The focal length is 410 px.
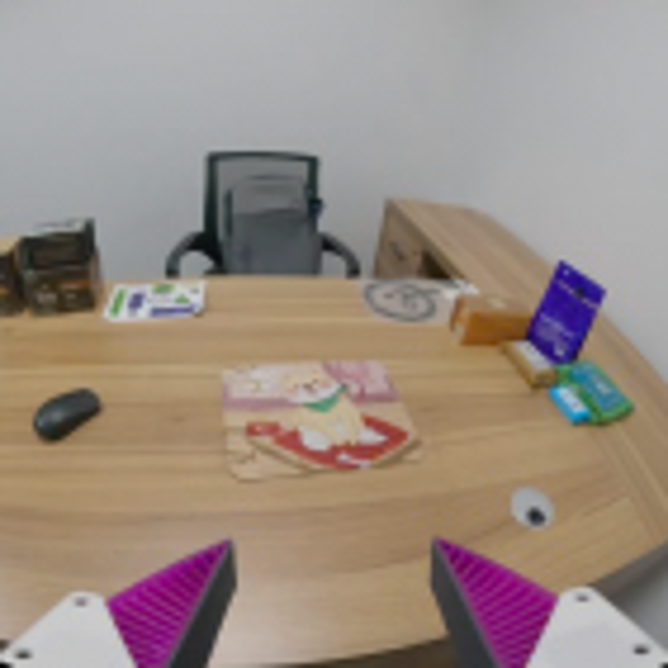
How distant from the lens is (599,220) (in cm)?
110.6

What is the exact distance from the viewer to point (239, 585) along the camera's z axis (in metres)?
0.348

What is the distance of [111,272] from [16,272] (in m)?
1.347

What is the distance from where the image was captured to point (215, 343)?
26.34 inches

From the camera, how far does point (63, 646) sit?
59 millimetres

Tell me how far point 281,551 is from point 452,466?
258 mm

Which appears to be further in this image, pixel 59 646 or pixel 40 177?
pixel 40 177

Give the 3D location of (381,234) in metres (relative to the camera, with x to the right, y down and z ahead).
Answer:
(0.195, -0.419, 1.691)

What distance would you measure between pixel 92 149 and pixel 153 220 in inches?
19.39

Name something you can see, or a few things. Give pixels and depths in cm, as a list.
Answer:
- chair (262, 210): 136.6 cm
- purple box (566, 315): 73.9 cm
- table (92, 528): 36.3 cm
- mat (315, 424): 54.8 cm

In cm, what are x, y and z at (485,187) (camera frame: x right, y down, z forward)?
(68.2, -69.2, 172.9)

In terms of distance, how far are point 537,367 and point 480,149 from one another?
56.42 inches

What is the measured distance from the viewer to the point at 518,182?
149.7 centimetres

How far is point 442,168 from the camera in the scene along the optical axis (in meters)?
1.926

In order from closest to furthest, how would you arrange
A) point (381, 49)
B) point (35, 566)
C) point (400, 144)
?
point (35, 566) < point (381, 49) < point (400, 144)

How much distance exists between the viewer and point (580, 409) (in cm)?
63.2

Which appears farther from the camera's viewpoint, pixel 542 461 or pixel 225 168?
pixel 225 168

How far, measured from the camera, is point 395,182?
6.338 ft
